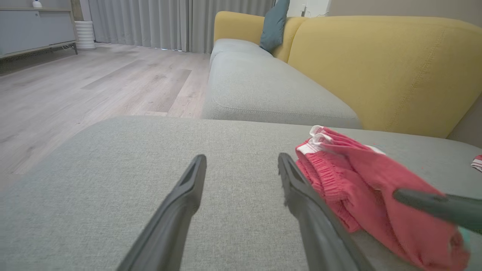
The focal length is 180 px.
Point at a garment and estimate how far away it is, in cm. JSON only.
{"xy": [355, 177], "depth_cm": 17.9}
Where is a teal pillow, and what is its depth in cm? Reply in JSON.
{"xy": [275, 18], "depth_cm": 164.5}
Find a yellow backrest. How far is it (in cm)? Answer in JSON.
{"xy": [397, 64], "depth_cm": 57.4}
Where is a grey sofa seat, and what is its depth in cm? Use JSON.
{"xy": [79, 207], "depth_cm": 19.3}
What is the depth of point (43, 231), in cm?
16.8
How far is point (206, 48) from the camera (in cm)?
336.2
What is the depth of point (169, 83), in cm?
170.0
